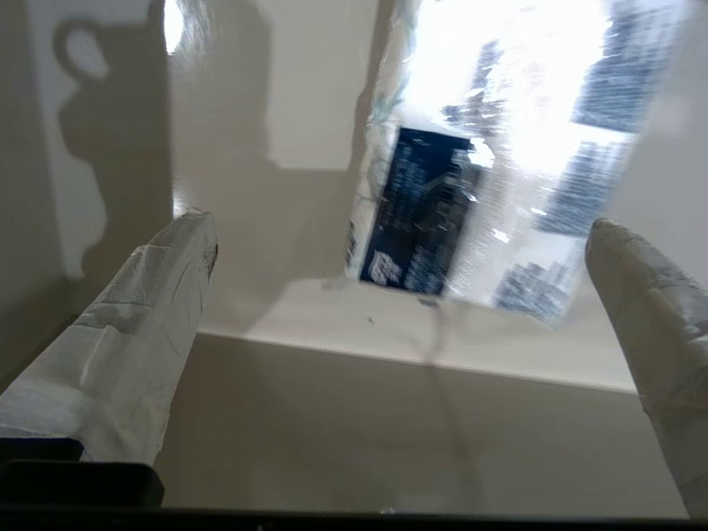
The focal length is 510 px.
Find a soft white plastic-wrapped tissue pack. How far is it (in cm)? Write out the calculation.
Location: (527, 57)
Endpoints: (375, 91), (631, 147)
Size in the image = √((631 - 375)² + (147 - 91)²) = 262 px
Actual size ≈ 10.4 cm
Distance = focal length · actual size / size in the image = 510 · 10.4 / 262 = 20.2 cm
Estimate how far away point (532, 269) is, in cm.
21.6
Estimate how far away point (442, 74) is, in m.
0.196
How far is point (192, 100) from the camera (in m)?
0.240
